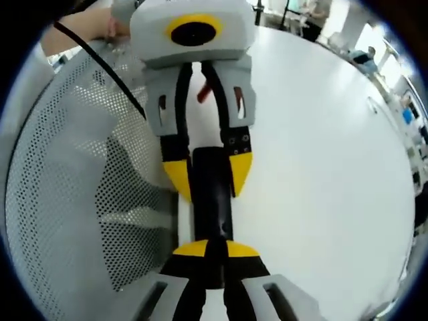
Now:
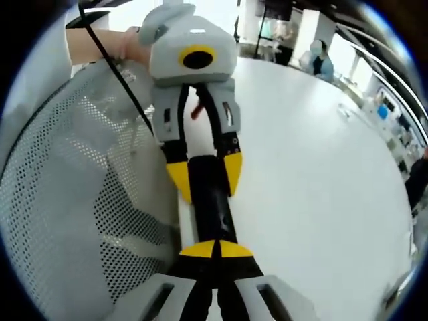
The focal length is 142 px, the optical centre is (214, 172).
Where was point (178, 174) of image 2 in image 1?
[176, 174]
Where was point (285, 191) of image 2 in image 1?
[294, 196]
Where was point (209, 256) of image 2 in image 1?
on the gripper
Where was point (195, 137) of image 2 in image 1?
[202, 122]
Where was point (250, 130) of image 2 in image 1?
[267, 116]
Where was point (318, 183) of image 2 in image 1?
[331, 190]
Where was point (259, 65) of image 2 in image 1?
[284, 37]
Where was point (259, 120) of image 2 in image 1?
[278, 104]
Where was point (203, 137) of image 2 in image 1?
[211, 123]
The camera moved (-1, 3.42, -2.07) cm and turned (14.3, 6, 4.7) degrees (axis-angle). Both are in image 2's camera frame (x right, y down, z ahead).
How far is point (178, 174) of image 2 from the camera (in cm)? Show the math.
In image 1: (176, 174)
Lens distortion: small
With the camera's turn undone = (176, 174) rotated by (-14.3, -6, -4.7) degrees = (159, 215)
Disparity in y = 215 - 174 = 41 px
Pixels from centre = 215 - 172 = 43 px
Depth = (focal length * move down - pixels from centre * move ahead) / disparity = (142 * 3.42 - 43 * (-2.07)) / 41 = (485.64 - (-89.01)) / 41 = 574.65 / 41 = 14.0 cm
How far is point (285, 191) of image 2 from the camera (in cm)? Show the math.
In image 1: (294, 196)
Lens distortion: too large to triangulate
Estimated depth ≈ 17.3 cm
